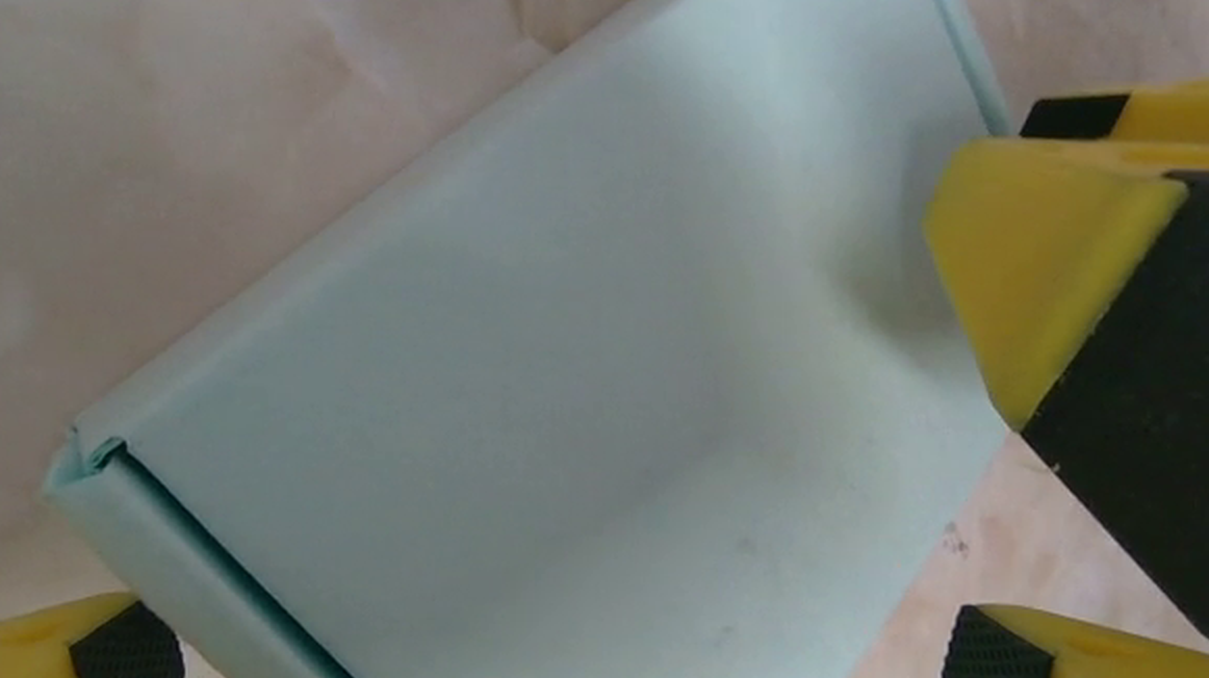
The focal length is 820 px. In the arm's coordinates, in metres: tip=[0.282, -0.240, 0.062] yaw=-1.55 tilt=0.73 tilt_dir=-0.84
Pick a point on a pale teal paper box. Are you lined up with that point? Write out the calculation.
Pale teal paper box: pixel (571, 439)
Going straight down, the gripper lands at: (529, 623)
Gap right in the picture: about 0.005 m
Gap up in the picture: about 0.022 m
Picture right, in the arm's axes = (cos(yaw), sin(yaw)) = (cos(-1.55), sin(-1.55)) = (0.021, -1.000)
Picture up, in the arm's axes = (-sin(yaw), cos(yaw)) = (1.000, 0.021)
Move = gap right * picture right + gap up * picture up = 0.005 * (0.021, -1.000) + 0.022 * (1.000, 0.021) = (0.022, -0.005) m
Goal = tip + move = (0.282, -0.240) + (0.022, -0.005) = (0.304, -0.245) m
Distance to move = sqrt(0.022^2 + (-0.005)^2) = 0.023 m
Lined up (within 0.02 m)? 0.023 >= 0.02, so no
